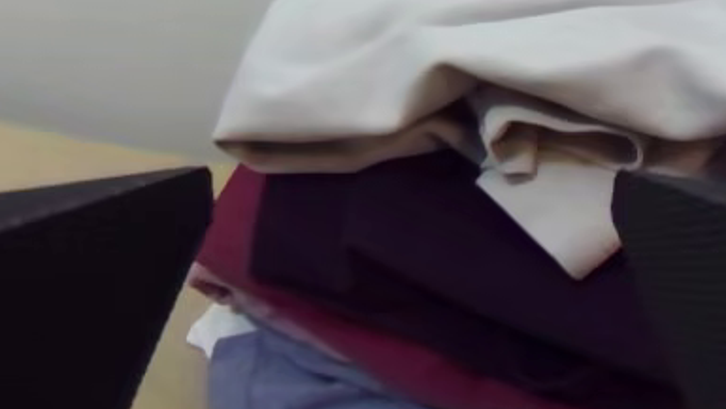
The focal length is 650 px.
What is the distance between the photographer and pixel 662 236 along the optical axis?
89 millimetres

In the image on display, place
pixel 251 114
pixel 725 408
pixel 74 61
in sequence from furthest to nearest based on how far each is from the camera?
pixel 74 61
pixel 251 114
pixel 725 408

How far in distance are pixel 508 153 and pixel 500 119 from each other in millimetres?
12

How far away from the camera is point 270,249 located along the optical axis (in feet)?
0.824

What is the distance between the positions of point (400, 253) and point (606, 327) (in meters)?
0.067

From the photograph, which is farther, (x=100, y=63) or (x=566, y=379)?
(x=100, y=63)

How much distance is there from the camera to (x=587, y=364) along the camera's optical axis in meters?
0.174

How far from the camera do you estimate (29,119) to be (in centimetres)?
58.1

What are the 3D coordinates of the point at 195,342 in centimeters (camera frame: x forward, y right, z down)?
(33.5, -8.8, 7.7)

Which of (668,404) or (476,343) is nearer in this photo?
(668,404)

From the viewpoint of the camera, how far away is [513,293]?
0.602ft

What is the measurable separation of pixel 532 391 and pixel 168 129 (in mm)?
498

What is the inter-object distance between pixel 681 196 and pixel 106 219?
76 millimetres

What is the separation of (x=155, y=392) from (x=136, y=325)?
0.231 meters

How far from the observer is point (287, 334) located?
0.284 metres

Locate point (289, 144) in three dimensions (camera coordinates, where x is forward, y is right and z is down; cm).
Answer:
(23.3, -2.6, -2.1)

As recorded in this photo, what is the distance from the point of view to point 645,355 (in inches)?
6.33

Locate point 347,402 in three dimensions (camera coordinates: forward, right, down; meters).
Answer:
(0.263, -0.007, 0.084)

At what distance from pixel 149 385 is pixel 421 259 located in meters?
0.174

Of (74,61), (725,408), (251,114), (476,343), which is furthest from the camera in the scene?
(74,61)

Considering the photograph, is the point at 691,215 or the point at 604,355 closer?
the point at 691,215

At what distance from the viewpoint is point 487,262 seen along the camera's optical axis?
7.54 inches

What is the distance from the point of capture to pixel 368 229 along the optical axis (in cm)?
21.2
